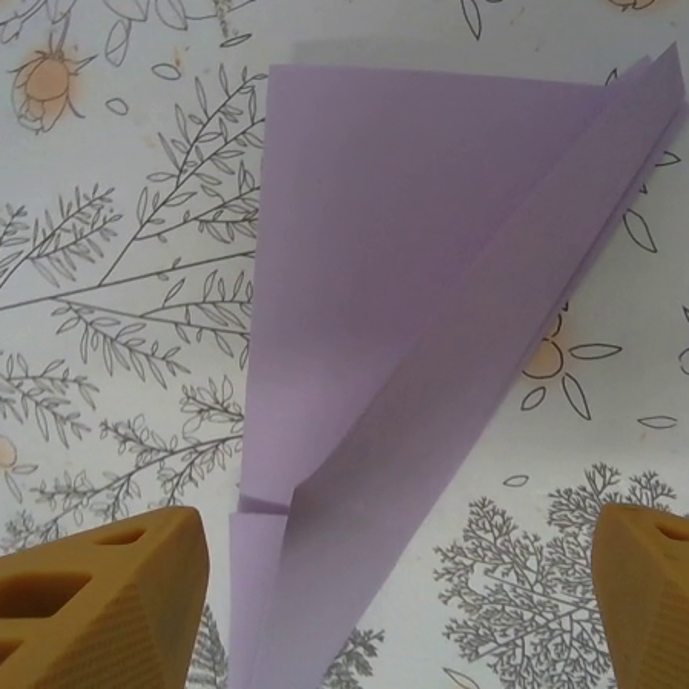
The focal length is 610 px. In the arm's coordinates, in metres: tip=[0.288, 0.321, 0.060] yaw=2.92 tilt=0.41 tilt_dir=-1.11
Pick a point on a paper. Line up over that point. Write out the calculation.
Paper: pixel (442, 206)
Spot straight below the gripper: (454, 441)
Error right in the picture ≈ -0.003 m
Error up in the picture ≈ 0.053 m
Picture right, in the arm's axes = (cos(yaw), sin(yaw)) = (cos(2.92), sin(2.92)) = (-0.976, 0.220)
Picture up, in the arm's axes = (-sin(yaw), cos(yaw)) = (-0.220, -0.976)
Move = error right · picture right + error up · picture up = -0.003 · (-0.976, 0.220) + 0.053 · (-0.220, -0.976) = (-0.009, -0.052) m
Goal = tip + move = (0.288, 0.321) + (-0.009, -0.052) = (0.279, 0.269) m
Length of the move = √((-0.009)² + (-0.052)²) = 0.053 m
Lined up already (within 0.02 m)? 0.053 ≥ 0.02, so no
